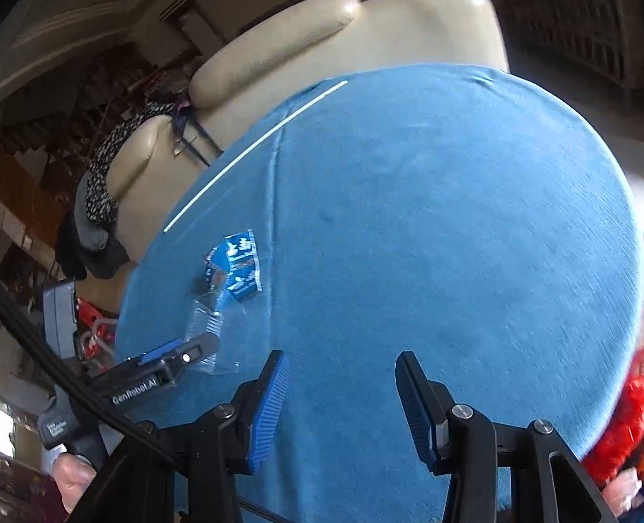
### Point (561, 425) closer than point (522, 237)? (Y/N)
Y

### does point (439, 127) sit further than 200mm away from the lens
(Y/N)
Y

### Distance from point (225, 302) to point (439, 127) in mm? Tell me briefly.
Roughly 344mm in a straight line.

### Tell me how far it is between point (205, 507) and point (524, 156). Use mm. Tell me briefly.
339mm

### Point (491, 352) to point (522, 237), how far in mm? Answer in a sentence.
It comes to 98mm.

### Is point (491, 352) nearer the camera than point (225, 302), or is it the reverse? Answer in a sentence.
Point (491, 352) is nearer the lens.

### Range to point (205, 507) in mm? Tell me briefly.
About 39mm.

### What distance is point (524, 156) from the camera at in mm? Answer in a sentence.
It's roughly 225mm from the lens.

